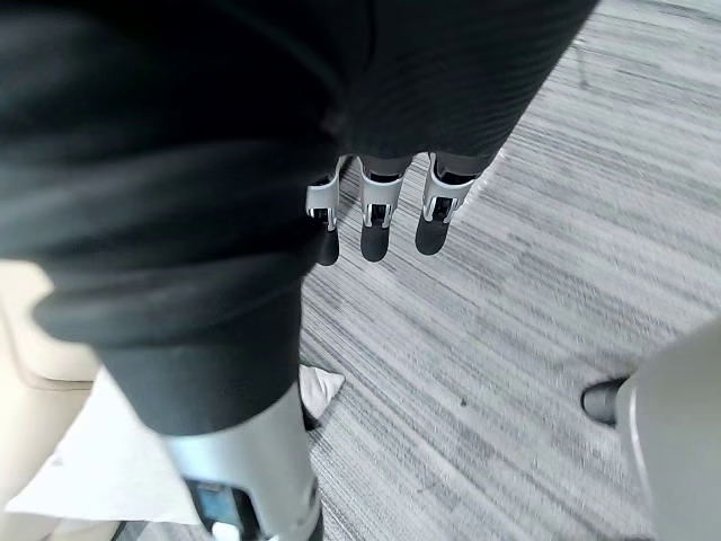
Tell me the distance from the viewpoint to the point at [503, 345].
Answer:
0.549 m.
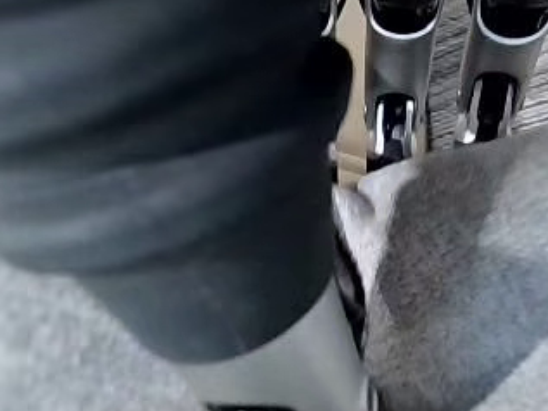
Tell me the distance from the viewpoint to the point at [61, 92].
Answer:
0.050 m.
